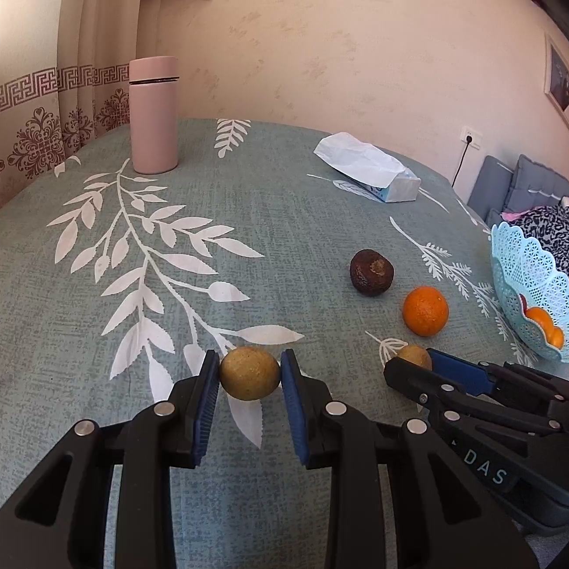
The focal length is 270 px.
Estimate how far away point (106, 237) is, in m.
0.212
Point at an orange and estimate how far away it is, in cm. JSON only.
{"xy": [426, 309], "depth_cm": 16.7}
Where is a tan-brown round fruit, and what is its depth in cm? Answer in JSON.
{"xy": [248, 372], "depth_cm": 11.3}
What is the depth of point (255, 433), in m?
0.123
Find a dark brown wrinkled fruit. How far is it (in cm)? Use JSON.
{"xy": [370, 271], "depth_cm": 19.6}
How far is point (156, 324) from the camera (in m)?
0.163
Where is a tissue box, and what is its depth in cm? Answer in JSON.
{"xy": [404, 186], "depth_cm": 32.6}
